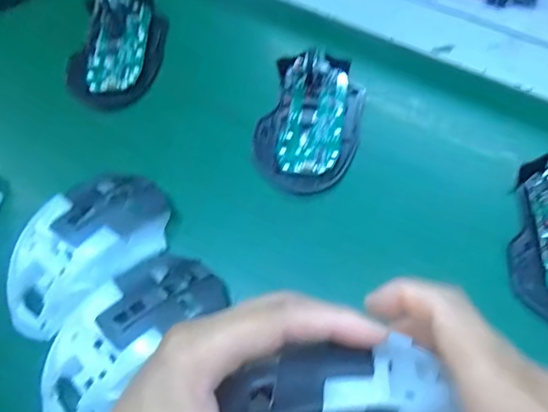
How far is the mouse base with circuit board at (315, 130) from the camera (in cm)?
32.8
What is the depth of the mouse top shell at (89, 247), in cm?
28.3
